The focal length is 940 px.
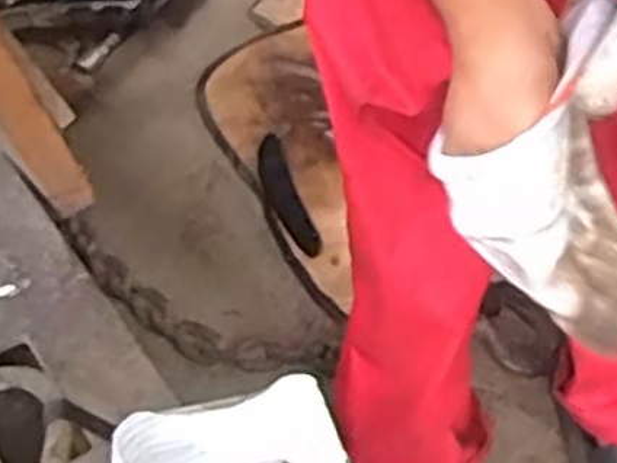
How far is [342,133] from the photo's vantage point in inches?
25.97

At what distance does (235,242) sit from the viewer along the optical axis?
3.721ft

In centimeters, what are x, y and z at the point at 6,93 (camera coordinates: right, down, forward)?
(-21.2, -10.0, 71.2)

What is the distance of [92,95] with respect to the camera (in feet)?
4.252

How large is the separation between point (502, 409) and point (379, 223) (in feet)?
1.268

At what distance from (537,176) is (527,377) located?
56.5 cm

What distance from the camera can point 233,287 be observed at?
1.081 meters

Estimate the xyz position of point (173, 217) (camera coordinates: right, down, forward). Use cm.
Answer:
(-15.4, -1.8, 116.0)

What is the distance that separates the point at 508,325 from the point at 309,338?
21.5 cm

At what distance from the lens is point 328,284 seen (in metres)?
1.075

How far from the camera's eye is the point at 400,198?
2.182ft

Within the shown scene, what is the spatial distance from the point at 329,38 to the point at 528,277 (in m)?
0.232

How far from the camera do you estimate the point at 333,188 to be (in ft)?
3.762

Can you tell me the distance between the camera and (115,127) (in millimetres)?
1283

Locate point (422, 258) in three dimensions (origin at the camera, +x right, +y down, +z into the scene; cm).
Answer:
(8.6, 1.9, 68.7)

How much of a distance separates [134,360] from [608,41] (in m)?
0.435

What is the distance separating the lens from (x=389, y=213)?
26.59 inches
